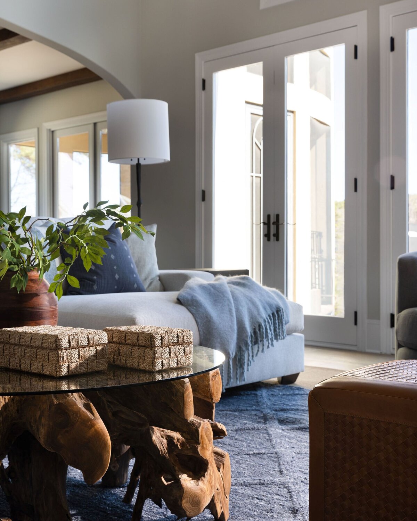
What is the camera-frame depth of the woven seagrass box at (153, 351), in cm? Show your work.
Edges: (107, 345), (192, 351)
Real size across the view ~ 19.1 cm
Apparent size = sqrt((192 - 107)**2 + (351 - 345)**2) = 85 px
Focal length ~ 570 px
Depth = focal length * real size / apparent size = 570 * 19.1 / 85 = 128.1 cm
